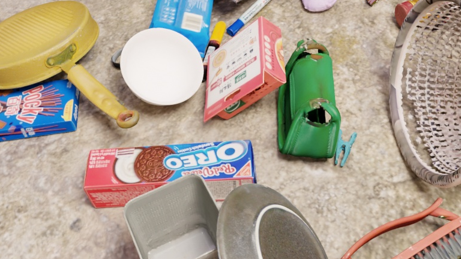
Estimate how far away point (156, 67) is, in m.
0.757
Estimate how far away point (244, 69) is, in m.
0.734
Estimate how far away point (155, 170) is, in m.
0.653
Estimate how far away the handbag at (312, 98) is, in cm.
70.4
